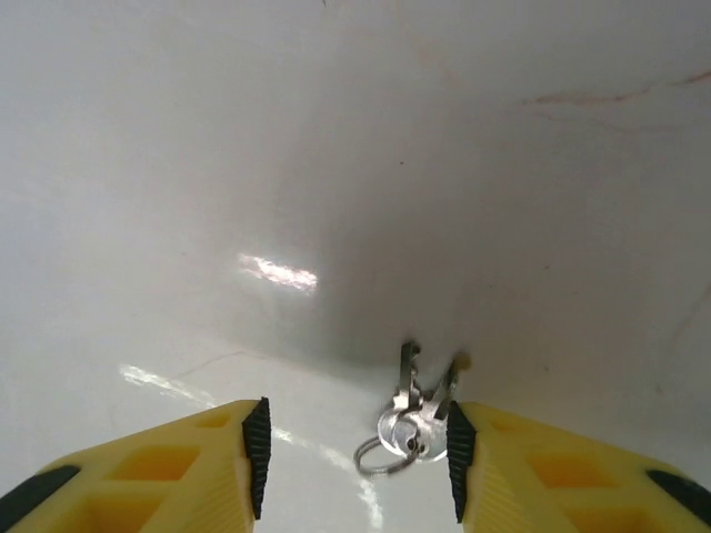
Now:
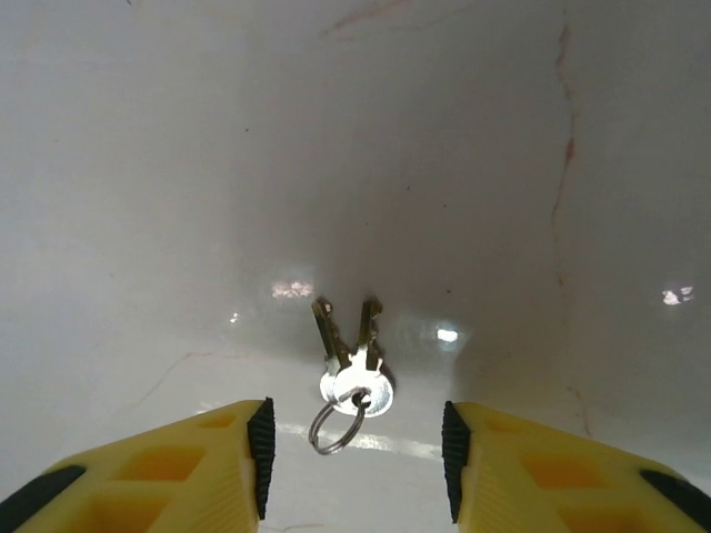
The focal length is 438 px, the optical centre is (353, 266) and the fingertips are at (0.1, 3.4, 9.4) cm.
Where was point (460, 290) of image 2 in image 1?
[556, 369]
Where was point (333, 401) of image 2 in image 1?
[388, 439]
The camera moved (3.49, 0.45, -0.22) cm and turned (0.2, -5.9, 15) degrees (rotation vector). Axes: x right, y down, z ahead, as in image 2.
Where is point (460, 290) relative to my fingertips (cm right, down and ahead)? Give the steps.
Match in image 1: (556, 369)
Lens distortion: small
With the camera's turn undone = (556, 369) rotated by (-0.2, 5.9, -15) degrees = (635, 311)
Shift in x = 635 − 460 = 175 px
Pixels from centre = 635 − 353 = 282 px
Depth = (focal length × move right − pixels from centre × move ahead) ÷ shift = (438 × 3.49 − 282 × (-0.22)) ÷ 175 = (1528.62 − (-62.04)) ÷ 175 = 1590.66 ÷ 175 = 9.1 cm
Right of the camera = (x − centre x) × depth ÷ focal length = (460 − 353) × 9.1 ÷ 438 = 2.2 cm
Down from the camera = (y − centre y) × depth ÷ focal length = (290 − 266) × 9.1 ÷ 438 = 0.5 cm
Offset = (right, down, depth) − fingertips = (2.2, 0.5, 9.1) − (0.1, 3.4, 9.4) = (2.1, -2.9, -0.3) cm
Between the fingers? no
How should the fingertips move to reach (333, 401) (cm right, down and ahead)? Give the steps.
Match in image 1: (388, 439)
Lens distortion: small
With the camera's turn undone = (388, 439) rotated by (-0.2, 5.9, -15) degrees = (479, 423)
Shift in x = 479 − 333 = 146 px
Pixels from centre = 479 − 353 = 126 px
Depth = (focal length × move right − pixels from centre × move ahead) ÷ shift = (438 × 3.49 − 126 × (-0.22)) ÷ 146 = (1528.62 − (-27.72)) ÷ 146 = 1556.34 ÷ 146 = 10.7 cm
Right of the camera = (x − centre x) × depth ÷ focal length = (333 − 353) × 10.7 ÷ 438 = -0.5 cm
Down from the camera = (y − centre y) × depth ÷ focal length = (401 − 266) × 10.7 ÷ 438 = 3.3 cm
Offset = (right, down, depth) − fingertips = (-0.5, 3.3, 10.7) − (0.1, 3.4, 9.4) = (-0.6, -0.1, 1.3) cm
Between the fingers? maybe
